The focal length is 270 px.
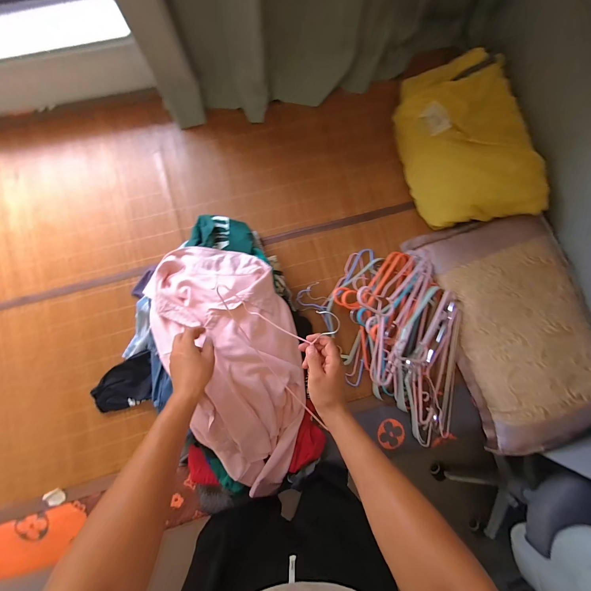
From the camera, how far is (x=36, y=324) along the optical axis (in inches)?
31.66

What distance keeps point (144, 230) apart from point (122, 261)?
4.67 inches

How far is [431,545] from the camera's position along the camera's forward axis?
32.0 cm

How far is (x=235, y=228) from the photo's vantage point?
841 mm

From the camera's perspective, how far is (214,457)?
2.268 ft

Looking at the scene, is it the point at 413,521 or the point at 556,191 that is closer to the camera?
the point at 413,521

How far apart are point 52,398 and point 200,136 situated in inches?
37.07

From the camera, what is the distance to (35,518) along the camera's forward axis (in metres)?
0.729

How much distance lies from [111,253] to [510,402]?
4.239 feet

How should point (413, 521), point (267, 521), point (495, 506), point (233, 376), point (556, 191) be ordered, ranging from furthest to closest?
point (495, 506) > point (556, 191) > point (267, 521) > point (233, 376) > point (413, 521)

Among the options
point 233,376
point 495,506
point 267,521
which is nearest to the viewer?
point 233,376

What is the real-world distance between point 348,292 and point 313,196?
0.357 meters

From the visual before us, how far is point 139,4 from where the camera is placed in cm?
62.0

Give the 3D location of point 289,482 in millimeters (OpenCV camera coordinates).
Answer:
(-16, 532, 761)

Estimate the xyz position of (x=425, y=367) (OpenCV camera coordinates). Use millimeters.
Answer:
(378, 209, 777)

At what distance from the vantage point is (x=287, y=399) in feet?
2.343

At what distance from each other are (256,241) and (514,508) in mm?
1467

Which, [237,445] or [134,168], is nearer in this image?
[237,445]

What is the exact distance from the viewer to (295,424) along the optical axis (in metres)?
0.744

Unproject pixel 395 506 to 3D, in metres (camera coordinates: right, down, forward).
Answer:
(0.134, 0.284, 0.360)

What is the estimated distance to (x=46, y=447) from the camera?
0.759m

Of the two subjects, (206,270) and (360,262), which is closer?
(206,270)

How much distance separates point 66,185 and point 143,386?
713mm
